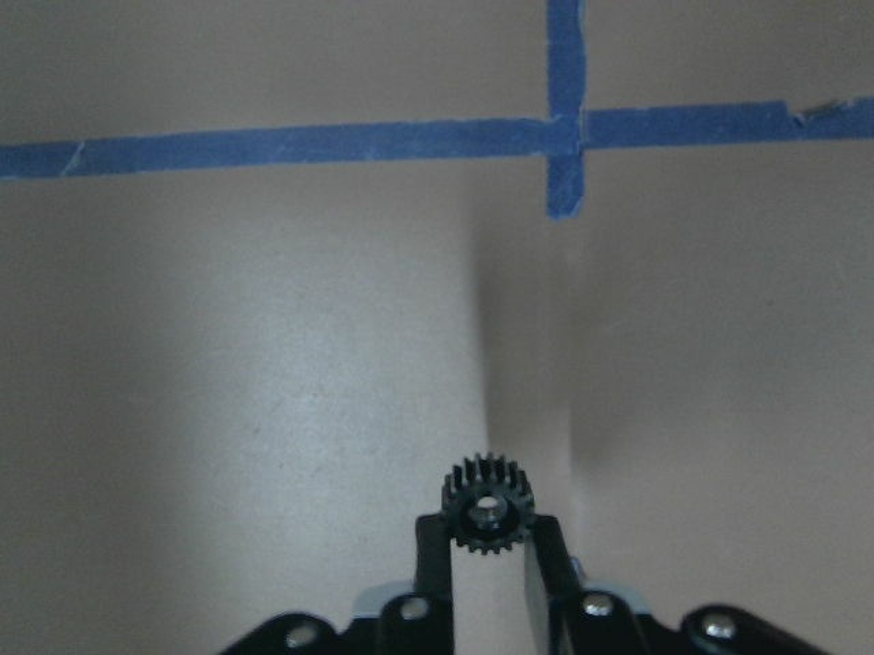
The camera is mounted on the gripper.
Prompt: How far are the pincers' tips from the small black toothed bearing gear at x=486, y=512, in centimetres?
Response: 1.2 centimetres

